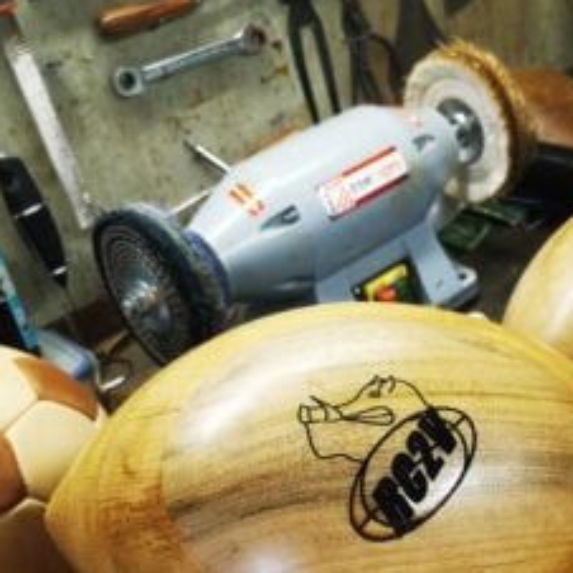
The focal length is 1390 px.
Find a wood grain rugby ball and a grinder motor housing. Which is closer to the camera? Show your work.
Wood grain rugby ball: pixel (363, 508), depth: about 66.9 cm
Grinder motor housing: pixel (341, 214), depth: about 103.9 cm
Depths: 66.9 < 103.9
Closer: wood grain rugby ball
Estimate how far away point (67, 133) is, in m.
1.164
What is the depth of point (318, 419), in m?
0.673
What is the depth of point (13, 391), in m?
0.866
